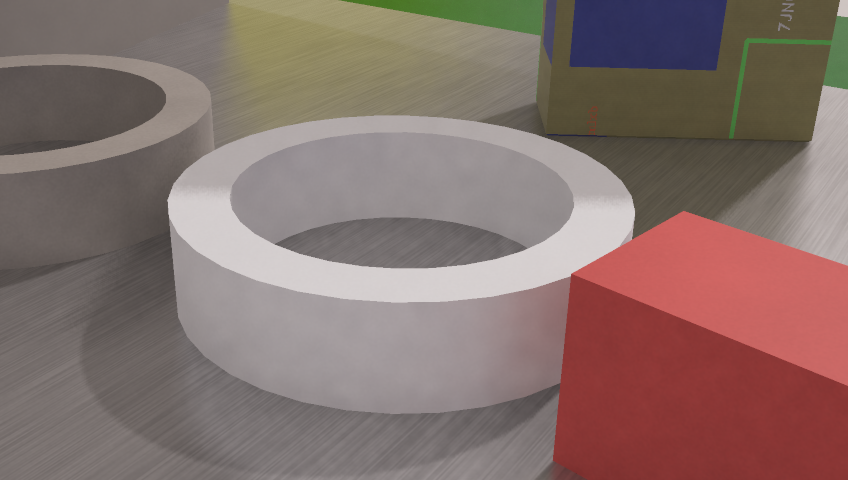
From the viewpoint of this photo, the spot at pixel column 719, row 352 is 150 millimetres away.
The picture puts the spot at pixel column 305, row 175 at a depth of 257 millimetres.
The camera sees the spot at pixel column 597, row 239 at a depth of 207 millimetres.
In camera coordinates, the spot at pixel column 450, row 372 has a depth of 190 millimetres.
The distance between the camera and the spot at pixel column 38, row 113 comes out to 313 millimetres.
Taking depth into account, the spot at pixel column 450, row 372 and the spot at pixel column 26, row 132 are 187 millimetres apart.
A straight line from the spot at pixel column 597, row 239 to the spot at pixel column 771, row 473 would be 69 millimetres long.
